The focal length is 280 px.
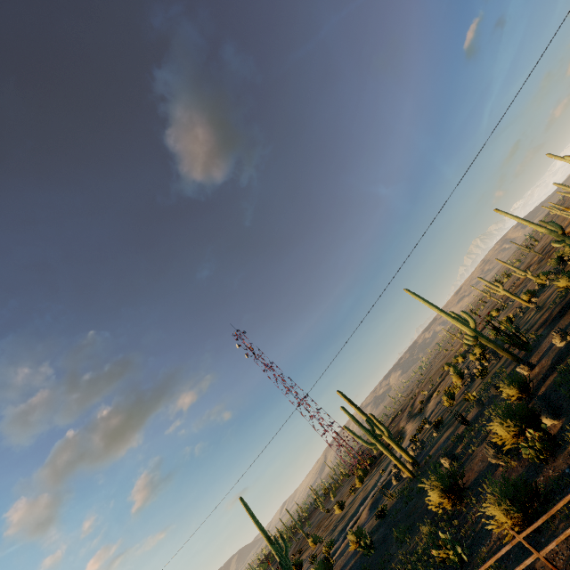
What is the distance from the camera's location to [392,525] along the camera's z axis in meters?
21.0

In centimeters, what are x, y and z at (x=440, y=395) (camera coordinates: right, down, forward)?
(3132, 2235, 5744)

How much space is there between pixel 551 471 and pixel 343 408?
65.3ft

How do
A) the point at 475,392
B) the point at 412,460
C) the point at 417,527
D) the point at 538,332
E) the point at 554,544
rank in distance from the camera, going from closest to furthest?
1. the point at 554,544
2. the point at 417,527
3. the point at 538,332
4. the point at 412,460
5. the point at 475,392

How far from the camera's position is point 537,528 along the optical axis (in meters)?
8.22

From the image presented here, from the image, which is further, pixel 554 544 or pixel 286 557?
pixel 286 557

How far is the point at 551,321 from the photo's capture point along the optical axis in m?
24.5

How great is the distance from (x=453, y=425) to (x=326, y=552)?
23082 mm

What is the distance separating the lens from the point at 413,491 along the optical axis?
2269 centimetres

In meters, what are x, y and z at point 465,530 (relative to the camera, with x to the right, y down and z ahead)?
(7.47, 10.16, 11.80)

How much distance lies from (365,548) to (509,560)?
16152 millimetres

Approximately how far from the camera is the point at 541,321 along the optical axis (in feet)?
88.6

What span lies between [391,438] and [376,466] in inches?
1780

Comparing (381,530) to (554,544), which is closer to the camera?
(554,544)

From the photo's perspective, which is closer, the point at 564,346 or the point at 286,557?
the point at 564,346

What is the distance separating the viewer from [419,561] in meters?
13.6

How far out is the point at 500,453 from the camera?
13.2m

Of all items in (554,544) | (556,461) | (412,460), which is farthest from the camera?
(412,460)

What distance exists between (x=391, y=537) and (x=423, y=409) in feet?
187

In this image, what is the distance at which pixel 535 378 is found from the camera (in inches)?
701

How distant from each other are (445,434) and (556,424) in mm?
17813

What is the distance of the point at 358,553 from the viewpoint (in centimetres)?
2273

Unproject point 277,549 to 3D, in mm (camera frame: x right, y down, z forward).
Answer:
(-626, 21832, 23562)
